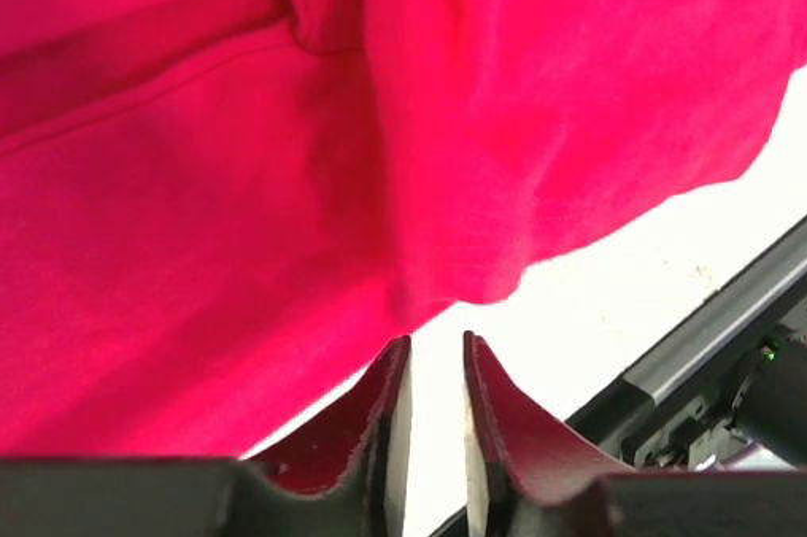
### Where does the metal rail seen at [780, 264] sit, left or right, with respect to the gripper? Answer in a sentence. (Use "N/A" if it's out of view.)
For alignment with the metal rail seen at [780, 264], the direction of travel is right.

